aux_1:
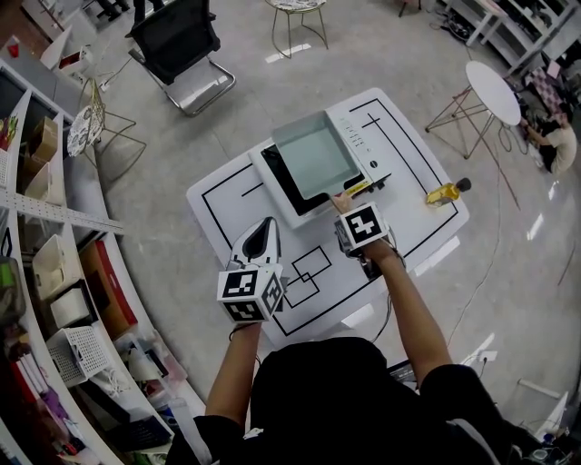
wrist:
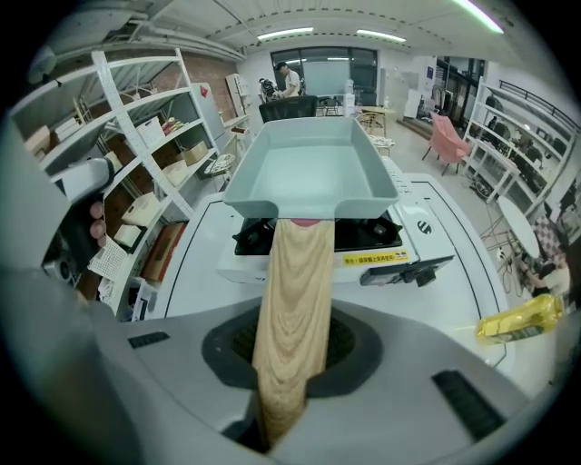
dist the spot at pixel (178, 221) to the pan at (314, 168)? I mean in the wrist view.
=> about 174.1 centimetres
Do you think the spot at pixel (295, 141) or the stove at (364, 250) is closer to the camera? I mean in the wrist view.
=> the stove at (364, 250)
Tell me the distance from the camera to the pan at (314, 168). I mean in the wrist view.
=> about 16.1 centimetres
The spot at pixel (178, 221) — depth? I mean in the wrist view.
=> about 128.2 centimetres
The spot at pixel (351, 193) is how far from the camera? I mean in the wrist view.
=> about 14.2 centimetres
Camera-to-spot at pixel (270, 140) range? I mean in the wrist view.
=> about 19.4 centimetres
